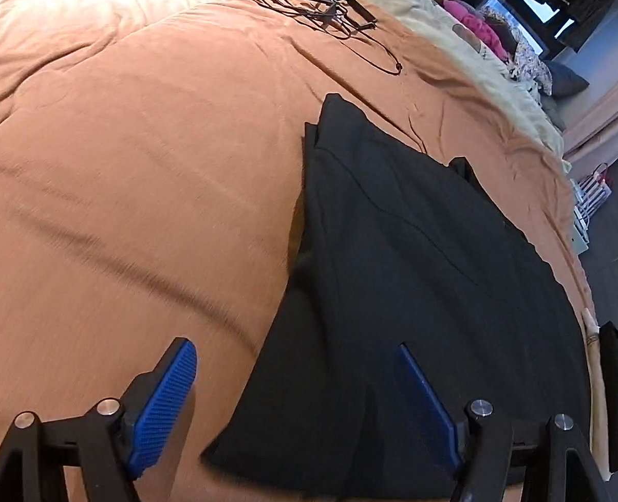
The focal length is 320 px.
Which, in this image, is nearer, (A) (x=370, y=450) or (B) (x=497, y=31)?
(A) (x=370, y=450)

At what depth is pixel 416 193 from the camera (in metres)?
0.274

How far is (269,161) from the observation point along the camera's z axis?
241mm

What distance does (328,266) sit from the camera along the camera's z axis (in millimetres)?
169

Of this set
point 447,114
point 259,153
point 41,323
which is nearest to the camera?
point 41,323

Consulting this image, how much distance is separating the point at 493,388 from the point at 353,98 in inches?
15.22

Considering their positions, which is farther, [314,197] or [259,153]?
[259,153]

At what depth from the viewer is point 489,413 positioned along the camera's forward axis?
0.223 feet

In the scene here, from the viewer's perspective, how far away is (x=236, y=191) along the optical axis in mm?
208

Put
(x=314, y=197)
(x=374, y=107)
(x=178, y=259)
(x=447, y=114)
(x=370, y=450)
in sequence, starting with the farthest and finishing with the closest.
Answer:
(x=447, y=114)
(x=374, y=107)
(x=314, y=197)
(x=178, y=259)
(x=370, y=450)

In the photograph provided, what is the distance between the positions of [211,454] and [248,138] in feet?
0.729

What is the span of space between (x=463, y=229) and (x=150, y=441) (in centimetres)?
30.9

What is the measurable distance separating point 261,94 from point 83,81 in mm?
175

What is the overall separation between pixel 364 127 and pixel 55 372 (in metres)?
0.304

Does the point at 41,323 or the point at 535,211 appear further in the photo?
the point at 535,211

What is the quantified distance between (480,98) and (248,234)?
82.4 centimetres

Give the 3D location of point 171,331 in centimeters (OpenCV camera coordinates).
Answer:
(-6.7, 3.9, 14.3)

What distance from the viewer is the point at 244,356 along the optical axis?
0.510 ft

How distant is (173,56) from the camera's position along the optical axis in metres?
0.262

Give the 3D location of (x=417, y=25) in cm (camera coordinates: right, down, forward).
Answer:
(36.5, -73.9, 81.1)

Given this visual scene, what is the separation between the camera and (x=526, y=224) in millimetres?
581

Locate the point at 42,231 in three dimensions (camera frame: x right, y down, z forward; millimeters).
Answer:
(-142, -12, 126)

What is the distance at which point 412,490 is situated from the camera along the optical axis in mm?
139
